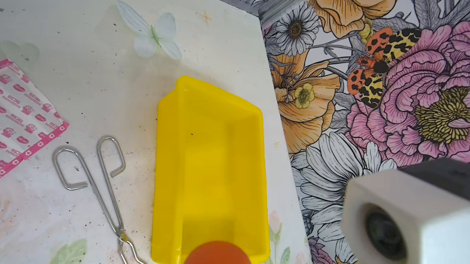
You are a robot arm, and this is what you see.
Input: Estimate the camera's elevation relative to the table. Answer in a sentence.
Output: The lens's height over the table is 31.5cm.
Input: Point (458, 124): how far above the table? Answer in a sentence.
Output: Relative to the table, the height of point (458, 124) is 31.2cm.
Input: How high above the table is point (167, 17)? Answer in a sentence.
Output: Relative to the table, the height of point (167, 17) is 0.0cm.
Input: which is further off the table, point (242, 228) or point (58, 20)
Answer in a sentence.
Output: Of point (242, 228) and point (58, 20), point (242, 228) is higher.
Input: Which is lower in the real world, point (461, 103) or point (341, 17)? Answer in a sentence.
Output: Of point (461, 103) and point (341, 17), point (341, 17) is lower.
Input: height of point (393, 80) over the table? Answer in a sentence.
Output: Relative to the table, the height of point (393, 80) is 23.4cm.
